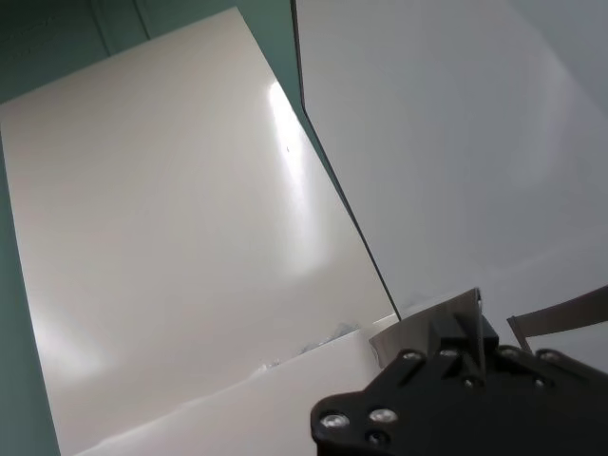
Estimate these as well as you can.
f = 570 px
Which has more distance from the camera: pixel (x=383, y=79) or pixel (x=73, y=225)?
Pixel (x=73, y=225)
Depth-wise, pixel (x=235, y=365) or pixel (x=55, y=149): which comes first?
Pixel (x=235, y=365)
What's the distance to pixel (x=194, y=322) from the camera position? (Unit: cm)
134 centimeters
